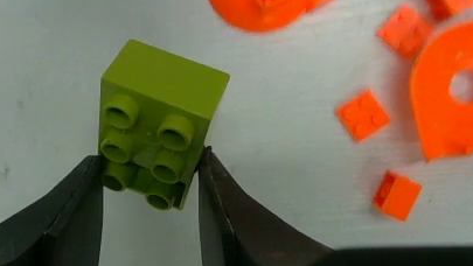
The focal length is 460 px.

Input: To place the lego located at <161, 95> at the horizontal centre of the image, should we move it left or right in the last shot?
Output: Right.
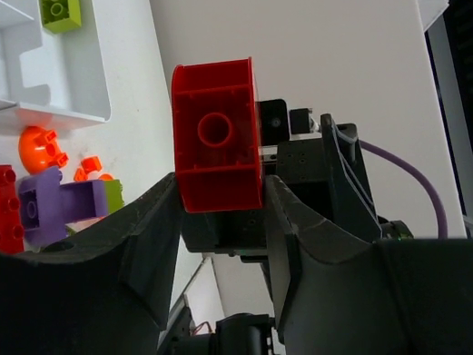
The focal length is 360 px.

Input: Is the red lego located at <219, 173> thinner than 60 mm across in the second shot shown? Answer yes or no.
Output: Yes.
